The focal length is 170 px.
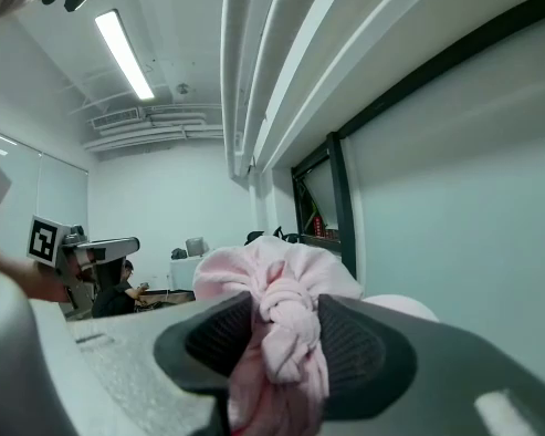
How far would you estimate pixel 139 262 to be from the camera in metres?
2.587

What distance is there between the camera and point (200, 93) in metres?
2.273

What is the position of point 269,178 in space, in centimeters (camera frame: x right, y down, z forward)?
(-4.9, -54.5, 226.5)

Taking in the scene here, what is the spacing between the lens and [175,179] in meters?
2.768

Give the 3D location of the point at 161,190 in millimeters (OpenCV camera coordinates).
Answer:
(-2002, -478, 2708)

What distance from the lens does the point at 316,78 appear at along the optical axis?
2.624 ft

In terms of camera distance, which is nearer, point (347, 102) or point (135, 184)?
point (347, 102)

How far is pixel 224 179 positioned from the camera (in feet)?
9.798

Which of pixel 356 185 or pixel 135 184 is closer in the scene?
pixel 356 185

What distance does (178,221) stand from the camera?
278.6cm

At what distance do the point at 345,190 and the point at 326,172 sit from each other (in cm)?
41.7

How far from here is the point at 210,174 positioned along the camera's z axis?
2.925 metres

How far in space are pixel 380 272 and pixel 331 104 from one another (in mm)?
1121

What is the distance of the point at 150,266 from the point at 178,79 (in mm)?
3130

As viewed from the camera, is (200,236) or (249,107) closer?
(249,107)

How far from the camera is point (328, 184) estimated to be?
1582 mm

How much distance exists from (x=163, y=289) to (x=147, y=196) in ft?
5.660

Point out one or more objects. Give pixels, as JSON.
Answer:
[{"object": "pink cloth", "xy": [285, 339]}]
